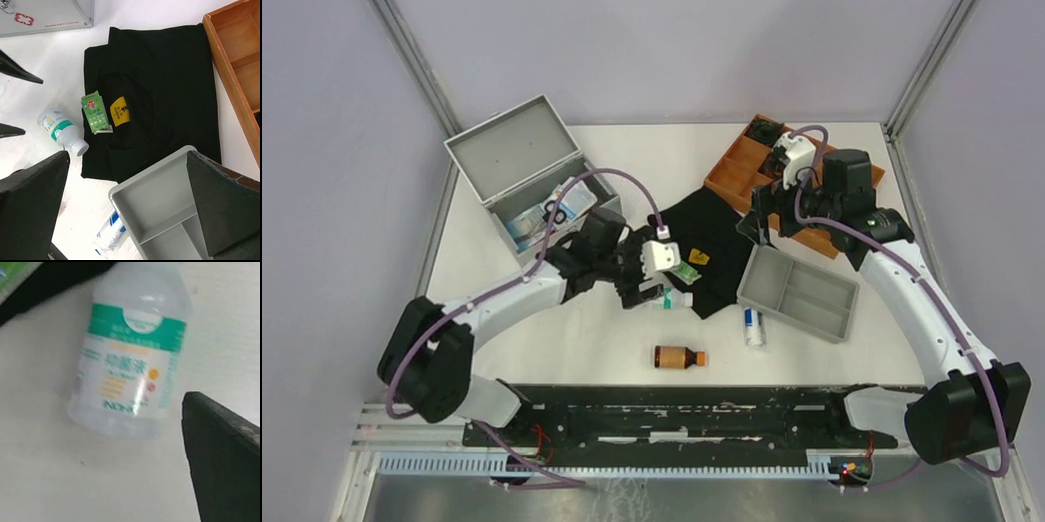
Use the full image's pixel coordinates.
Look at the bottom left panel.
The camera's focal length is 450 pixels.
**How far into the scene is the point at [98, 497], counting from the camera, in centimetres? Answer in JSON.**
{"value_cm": 24.6}

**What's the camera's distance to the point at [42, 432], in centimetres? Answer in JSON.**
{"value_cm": 24.3}

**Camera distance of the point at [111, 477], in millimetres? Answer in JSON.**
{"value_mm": 244}

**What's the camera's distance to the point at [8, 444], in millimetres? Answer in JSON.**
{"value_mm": 245}

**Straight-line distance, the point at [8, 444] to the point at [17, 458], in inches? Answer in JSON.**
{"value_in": 0.4}

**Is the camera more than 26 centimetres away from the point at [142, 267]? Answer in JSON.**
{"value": false}

